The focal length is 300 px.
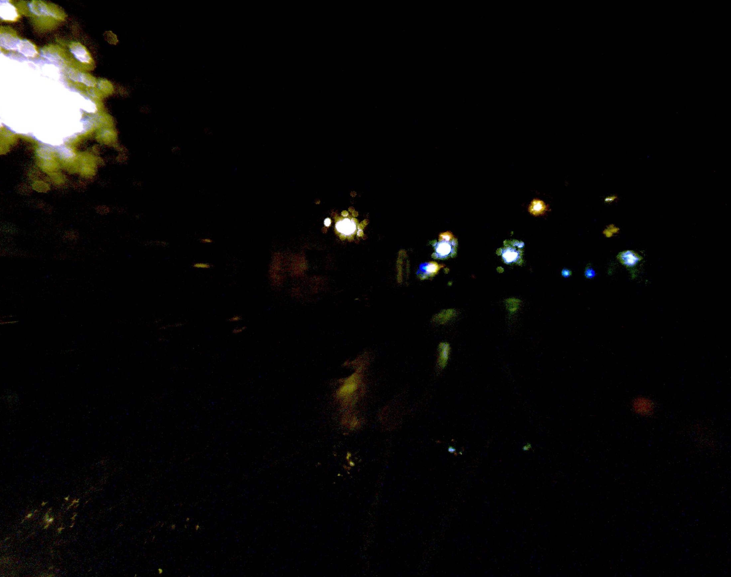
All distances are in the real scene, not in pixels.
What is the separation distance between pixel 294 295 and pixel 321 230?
12.1 ft

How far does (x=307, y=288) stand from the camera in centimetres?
1440

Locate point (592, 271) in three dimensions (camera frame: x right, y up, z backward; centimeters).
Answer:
(2705, 196, -3398)

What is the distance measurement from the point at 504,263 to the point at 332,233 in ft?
132

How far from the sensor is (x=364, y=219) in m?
18.0

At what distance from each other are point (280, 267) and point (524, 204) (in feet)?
139

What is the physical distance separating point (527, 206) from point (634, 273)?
1650 cm

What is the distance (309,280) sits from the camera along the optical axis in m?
14.4

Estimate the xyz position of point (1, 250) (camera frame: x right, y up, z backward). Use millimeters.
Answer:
(-6427, 674, -5954)

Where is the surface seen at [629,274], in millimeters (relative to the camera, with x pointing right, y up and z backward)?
(29126, 1509, -31136)

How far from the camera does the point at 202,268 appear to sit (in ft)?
33.3

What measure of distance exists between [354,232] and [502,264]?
38324 millimetres

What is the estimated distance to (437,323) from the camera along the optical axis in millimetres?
10615

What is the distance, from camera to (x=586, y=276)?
34.8 metres

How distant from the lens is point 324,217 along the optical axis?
15.4 m

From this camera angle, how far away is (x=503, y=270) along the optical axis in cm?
4784

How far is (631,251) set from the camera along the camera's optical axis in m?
30.8
